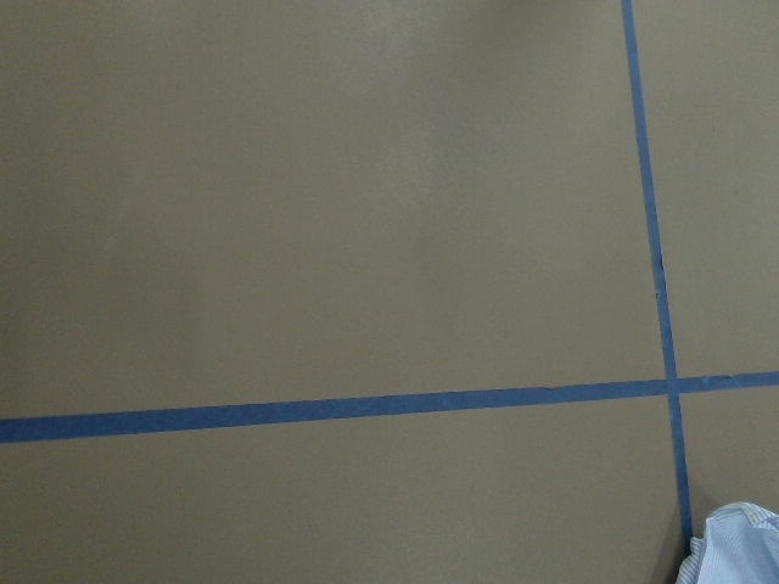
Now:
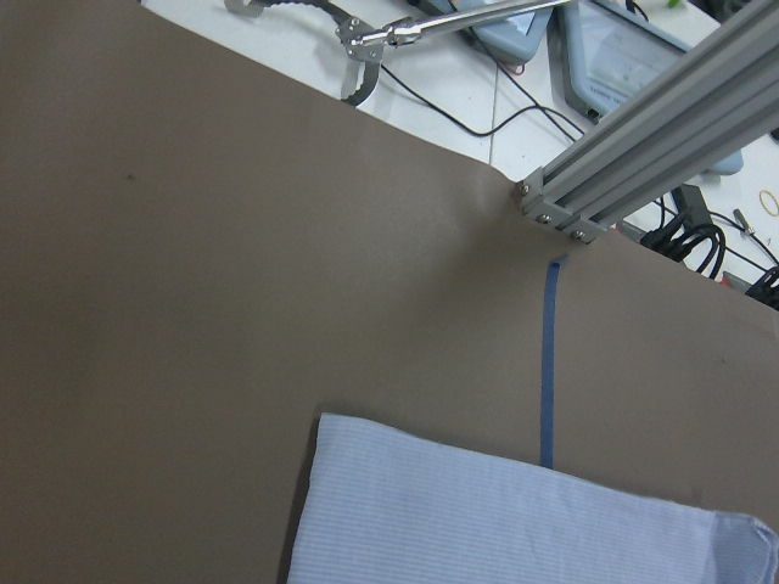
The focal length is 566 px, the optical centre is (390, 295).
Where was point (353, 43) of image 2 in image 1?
out of view
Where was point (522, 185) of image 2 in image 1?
out of view
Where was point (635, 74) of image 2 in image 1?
out of view
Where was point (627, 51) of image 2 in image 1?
out of view
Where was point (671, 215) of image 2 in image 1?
out of view
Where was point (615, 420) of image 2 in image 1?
[692, 60]
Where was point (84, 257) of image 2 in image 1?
out of view
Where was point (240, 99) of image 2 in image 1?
out of view
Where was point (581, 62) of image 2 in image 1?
out of view
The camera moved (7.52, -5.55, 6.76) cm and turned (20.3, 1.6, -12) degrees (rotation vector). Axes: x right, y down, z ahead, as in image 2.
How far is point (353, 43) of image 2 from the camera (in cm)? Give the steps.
Match in image 1: out of view, so can't triangulate
Estimated depth ≈ 51.0 cm
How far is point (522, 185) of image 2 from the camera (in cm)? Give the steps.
Match in image 1: out of view, so can't triangulate
Estimated depth ≈ 42.7 cm
